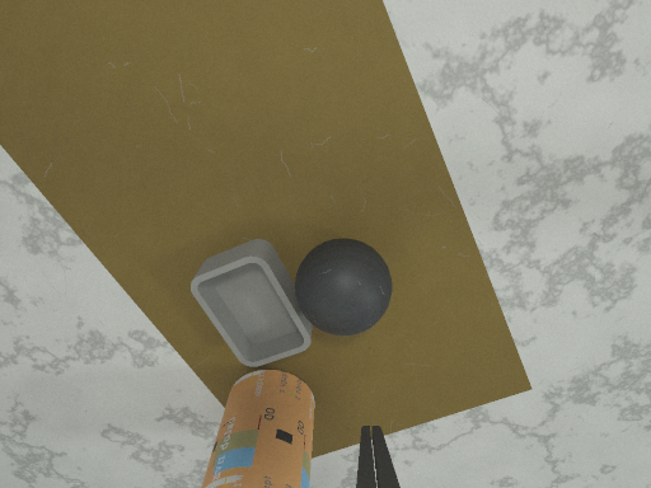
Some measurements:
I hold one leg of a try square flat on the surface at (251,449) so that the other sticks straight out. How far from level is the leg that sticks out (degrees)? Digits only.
0
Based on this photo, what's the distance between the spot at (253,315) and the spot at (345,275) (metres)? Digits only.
0.096
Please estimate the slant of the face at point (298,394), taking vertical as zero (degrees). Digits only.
0
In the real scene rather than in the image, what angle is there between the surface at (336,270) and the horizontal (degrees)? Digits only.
52
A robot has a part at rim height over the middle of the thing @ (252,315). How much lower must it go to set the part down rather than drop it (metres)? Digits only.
0.019
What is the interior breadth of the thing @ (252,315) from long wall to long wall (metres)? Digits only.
0.044
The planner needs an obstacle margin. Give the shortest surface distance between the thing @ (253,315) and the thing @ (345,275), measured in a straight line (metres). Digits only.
0.008
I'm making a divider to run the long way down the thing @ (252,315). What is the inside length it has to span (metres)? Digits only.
0.069
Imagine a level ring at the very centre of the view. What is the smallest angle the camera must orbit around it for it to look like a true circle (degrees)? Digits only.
27
